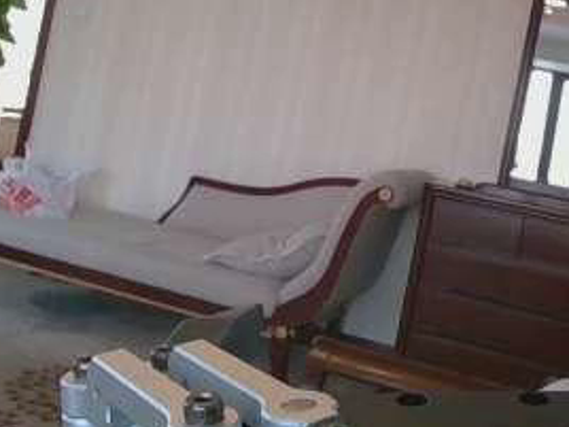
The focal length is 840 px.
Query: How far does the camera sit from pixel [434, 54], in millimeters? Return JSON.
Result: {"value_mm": 3528}
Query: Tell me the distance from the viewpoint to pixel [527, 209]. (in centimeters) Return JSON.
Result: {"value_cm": 301.7}
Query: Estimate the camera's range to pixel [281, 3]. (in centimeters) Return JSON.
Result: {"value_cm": 374.1}
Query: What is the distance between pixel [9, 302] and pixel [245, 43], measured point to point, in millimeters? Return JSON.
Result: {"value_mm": 1461}
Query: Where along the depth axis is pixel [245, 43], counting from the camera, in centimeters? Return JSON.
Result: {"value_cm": 380.5}
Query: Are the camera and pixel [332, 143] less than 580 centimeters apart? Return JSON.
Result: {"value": true}
